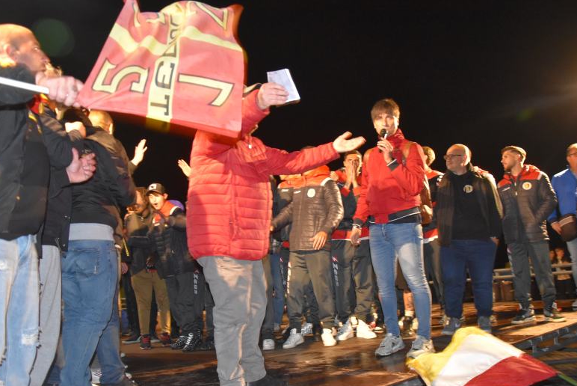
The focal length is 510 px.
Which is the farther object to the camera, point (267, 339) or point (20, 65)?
point (267, 339)

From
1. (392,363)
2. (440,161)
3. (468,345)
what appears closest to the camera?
(468,345)

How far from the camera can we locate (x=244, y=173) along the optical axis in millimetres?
3537

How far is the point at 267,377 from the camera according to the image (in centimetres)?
363

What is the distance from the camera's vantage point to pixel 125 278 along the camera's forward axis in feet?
28.6

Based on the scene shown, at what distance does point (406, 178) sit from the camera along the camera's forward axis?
468 cm

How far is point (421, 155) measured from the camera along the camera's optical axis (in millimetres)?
4774

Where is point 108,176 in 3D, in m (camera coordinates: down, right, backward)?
(-0.11, -1.25, -3.55)

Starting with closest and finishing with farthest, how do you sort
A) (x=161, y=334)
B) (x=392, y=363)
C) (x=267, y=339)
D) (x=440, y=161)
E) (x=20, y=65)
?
1. (x=20, y=65)
2. (x=392, y=363)
3. (x=267, y=339)
4. (x=161, y=334)
5. (x=440, y=161)

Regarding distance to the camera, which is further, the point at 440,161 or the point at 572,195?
the point at 440,161

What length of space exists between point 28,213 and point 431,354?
2.28 meters

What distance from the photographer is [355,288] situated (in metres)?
7.00

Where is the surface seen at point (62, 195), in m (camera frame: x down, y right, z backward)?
(0.02, -1.44, -3.23)

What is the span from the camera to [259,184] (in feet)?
11.9

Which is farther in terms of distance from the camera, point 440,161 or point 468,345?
point 440,161

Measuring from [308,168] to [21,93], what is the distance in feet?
6.68

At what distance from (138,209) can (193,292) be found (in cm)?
163

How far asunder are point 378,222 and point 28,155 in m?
3.17

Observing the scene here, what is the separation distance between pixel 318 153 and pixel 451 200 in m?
2.92

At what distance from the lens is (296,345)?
19.3 ft

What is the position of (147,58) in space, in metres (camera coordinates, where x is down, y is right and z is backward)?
(-0.73, -0.76, -2.77)

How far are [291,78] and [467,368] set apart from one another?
6.60 ft

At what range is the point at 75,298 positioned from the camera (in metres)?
3.47
